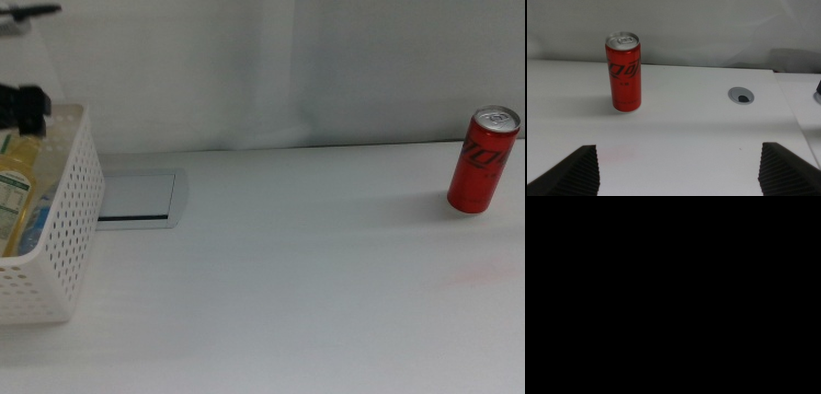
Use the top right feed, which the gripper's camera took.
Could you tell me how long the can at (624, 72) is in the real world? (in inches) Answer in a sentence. The length of the can at (624, 72) is about 6.0 in.
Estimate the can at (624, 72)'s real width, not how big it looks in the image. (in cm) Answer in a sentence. The can at (624, 72) is roughly 5.4 cm across.
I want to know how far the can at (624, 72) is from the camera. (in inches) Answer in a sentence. The can at (624, 72) lies at roughly 16.8 in from the camera.
